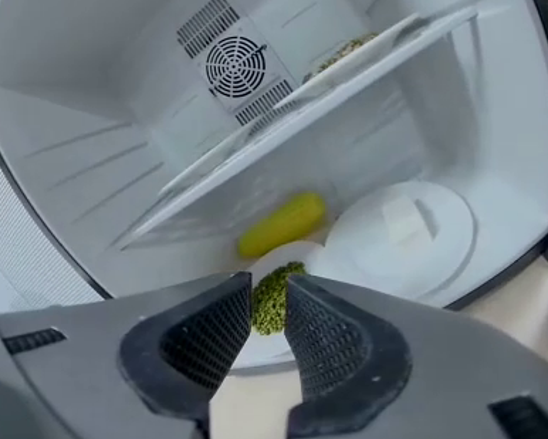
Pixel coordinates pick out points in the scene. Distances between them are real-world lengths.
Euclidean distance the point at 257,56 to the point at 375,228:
0.25 m.
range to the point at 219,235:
0.35 m.
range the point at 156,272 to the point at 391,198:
0.29 m.
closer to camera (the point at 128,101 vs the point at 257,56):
The point at 257,56.
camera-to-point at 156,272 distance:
0.22 m.
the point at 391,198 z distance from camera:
0.25 m.
